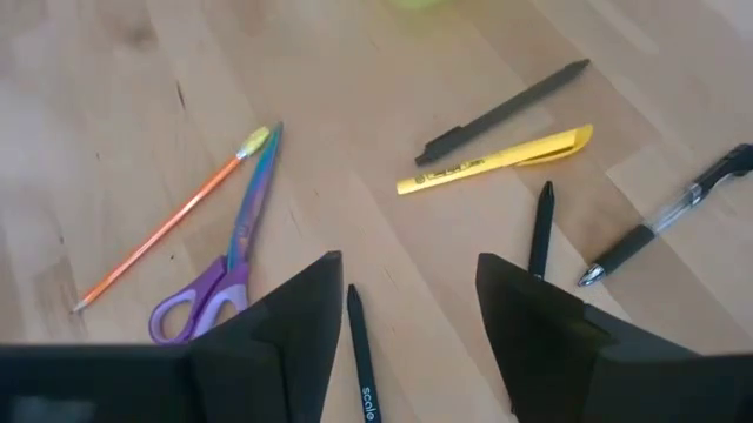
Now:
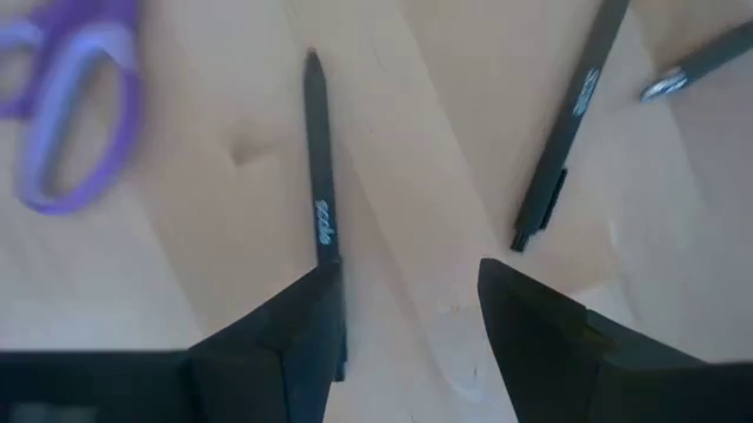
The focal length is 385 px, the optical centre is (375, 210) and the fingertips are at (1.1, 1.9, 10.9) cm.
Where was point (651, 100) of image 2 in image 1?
[586, 285]
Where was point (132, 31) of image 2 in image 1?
[244, 284]
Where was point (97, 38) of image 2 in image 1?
[224, 292]
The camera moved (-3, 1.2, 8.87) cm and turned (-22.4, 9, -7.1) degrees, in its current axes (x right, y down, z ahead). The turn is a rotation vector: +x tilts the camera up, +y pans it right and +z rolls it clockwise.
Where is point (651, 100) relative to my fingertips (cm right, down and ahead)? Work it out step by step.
In image 1: (586, 285)
Lens distortion: small
Corrected for the turn = (586, 285) rotated by (22.4, -9, 7.1) degrees = (510, 153)
Shift in x = 510 - 651 = -141 px
Pixels from centre = 510 - 375 = 135 px
Depth = (focal length · move right - pixels from centre · move ahead) / shift = (385 · (-3) - 135 · 8.87) / (-141) = (-1155 - 1197.45) / (-141) = -2352.45 / (-141) = 16.7 cm
Right of the camera = (x - centre x) · depth / focal length = (651 - 375) · 16.7 / 385 = 12.0 cm
Down from the camera = (y - centre y) · depth / focal length = (100 - 210) · 16.7 / 385 = -4.8 cm
From the fingertips = (right, down, depth) - fingertips = (12.0, -4.8, 16.7) - (1.1, 1.9, 10.9) = (10.9, -6.7, 5.8) cm
Would closing now pinch that exact spot? no
